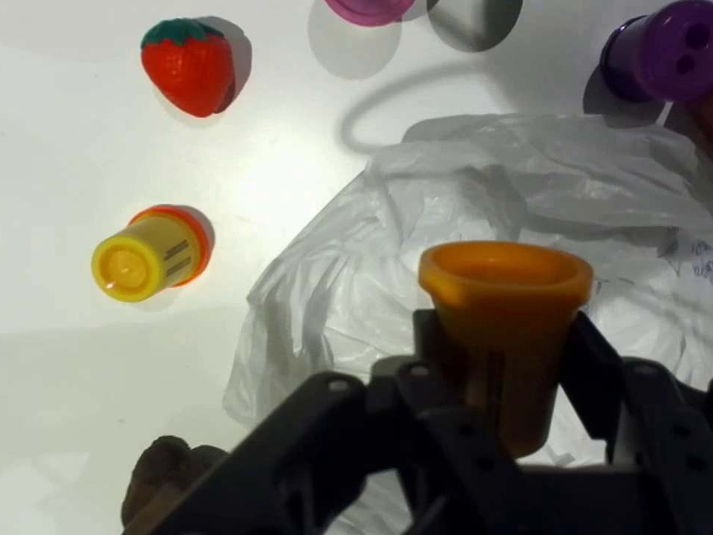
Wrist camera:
Q1. Please tell me the depth of the spot at pixel (596, 171) as seen from the camera. Answer in mm. Roughly is fine. Just the number.
A1. 291

Q2. Looking at this photo, would you say the spot at pixel (78, 449) is nearer to the camera than the spot at pixel (495, 279)?
A2. nope

Q3. Compute the depth of the spot at pixel (645, 215) in camera coordinates. Answer in mm. Roughly is fine. Just the number.
A3. 274

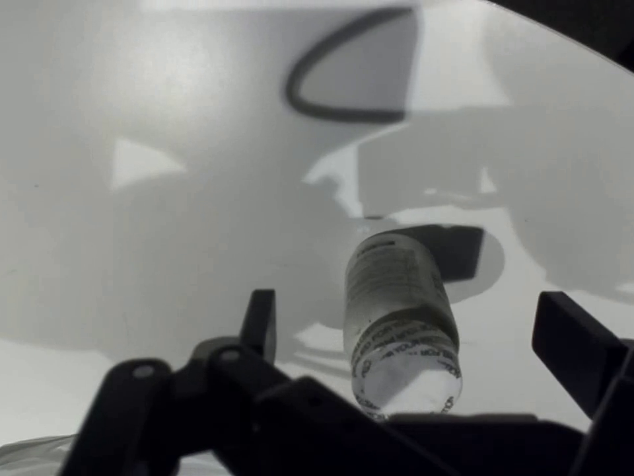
Q4. Please tell me the depth of the spot at pixel (473, 240) as seen from the camera. Answer in mm. Roughly is fine. Just the number.
A4. 237

Q5. Looking at this photo, would you say the spot at pixel (63, 157) is nearer to the camera than the spot at pixel (439, 383)?
A5. nope

Q6. Compute the depth of the spot at pixel (3, 254) in camera coordinates. Answer in mm. Roughly is fine. Just the number.
A6. 262

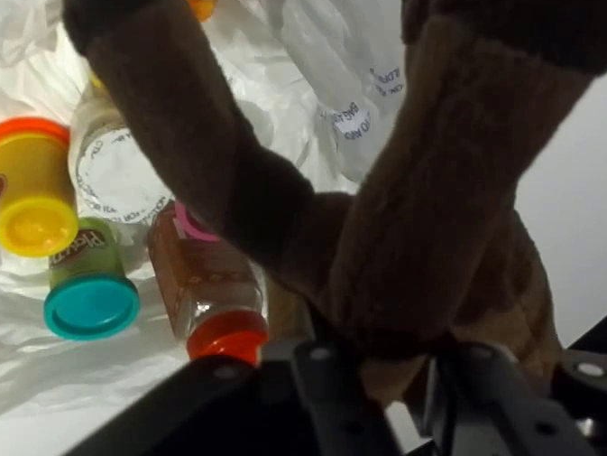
Q7. Please tell me the depth of the spot at pixel (581, 145) as seen from the camera. Answer in mm. Roughly is fine. Just the number.
A7. 508

Q8. Looking at this photo, would you say the spot at pixel (354, 283) is nearer to the camera than the spot at pixel (512, 349)?
A8. yep

Q9. Compute the depth of the spot at pixel (13, 395) in camera coordinates. Answer in mm. Roughly is fine. Just the number.
A9. 331

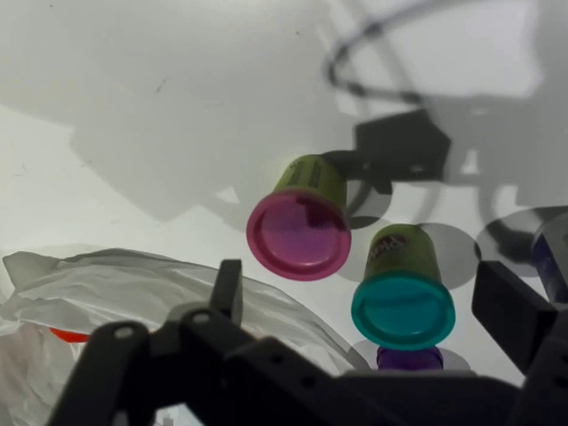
Q10. Please tell me the depth of the spot at pixel (194, 220) as seen from the camera. Answer in mm. Roughly is fine. Just the number.
A10. 288

Q11. Looking at this photo, would you say the spot at pixel (567, 207) is nearer to the camera than the spot at pixel (534, 363)?
A11. nope

Q12. Compute the depth of the spot at pixel (219, 106) in camera coordinates. Answer in mm. Roughly is fine. Just the number.
A12. 237

